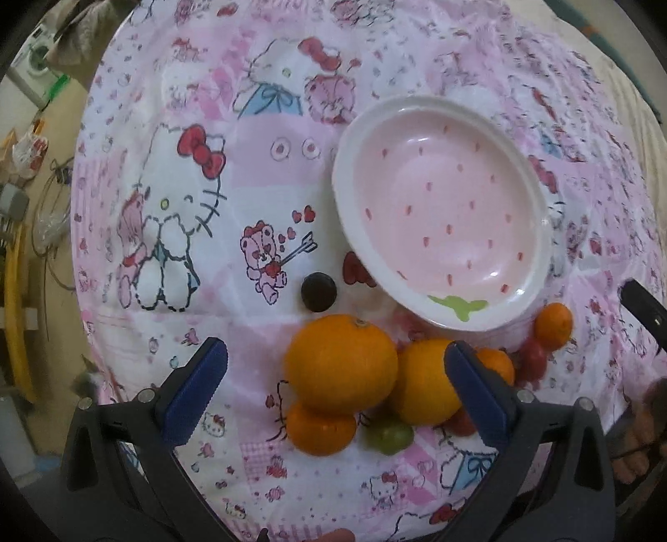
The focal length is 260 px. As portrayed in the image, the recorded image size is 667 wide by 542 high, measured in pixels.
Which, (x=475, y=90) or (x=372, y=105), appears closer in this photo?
(x=372, y=105)

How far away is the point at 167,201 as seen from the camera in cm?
14.0

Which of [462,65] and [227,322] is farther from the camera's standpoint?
[462,65]

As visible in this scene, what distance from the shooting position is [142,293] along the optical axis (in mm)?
135

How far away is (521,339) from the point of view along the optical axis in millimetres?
179

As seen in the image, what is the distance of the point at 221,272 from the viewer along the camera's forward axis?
14.8 centimetres

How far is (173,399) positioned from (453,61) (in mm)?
375

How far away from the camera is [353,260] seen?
173 mm

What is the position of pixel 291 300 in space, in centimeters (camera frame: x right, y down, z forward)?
(-2.8, 2.1, 16.4)

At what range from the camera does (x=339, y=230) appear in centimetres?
17.3

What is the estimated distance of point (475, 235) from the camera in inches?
7.55

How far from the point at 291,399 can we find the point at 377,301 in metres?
0.089

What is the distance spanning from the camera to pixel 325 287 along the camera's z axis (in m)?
0.157

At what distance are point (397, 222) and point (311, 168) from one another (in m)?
0.075

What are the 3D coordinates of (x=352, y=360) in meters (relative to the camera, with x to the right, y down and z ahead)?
(0.009, 0.045, 0.118)

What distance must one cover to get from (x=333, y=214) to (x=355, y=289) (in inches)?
2.09

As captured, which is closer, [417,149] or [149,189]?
[149,189]
